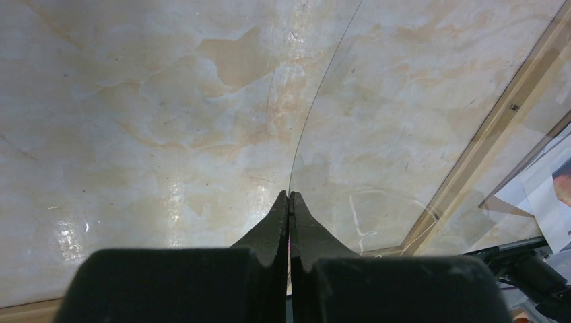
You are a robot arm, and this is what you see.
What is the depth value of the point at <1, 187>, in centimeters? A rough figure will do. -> Around 14 centimeters.
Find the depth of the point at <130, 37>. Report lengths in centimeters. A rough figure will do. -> 13 centimeters from the camera.
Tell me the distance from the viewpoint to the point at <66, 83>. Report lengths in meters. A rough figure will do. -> Somewhere near 0.13 meters.
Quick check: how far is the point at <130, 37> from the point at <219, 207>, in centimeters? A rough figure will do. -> Roughly 12 centimeters in a straight line.
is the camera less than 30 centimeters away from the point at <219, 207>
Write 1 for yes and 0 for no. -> 1
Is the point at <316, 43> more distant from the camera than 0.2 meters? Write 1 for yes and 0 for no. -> 0
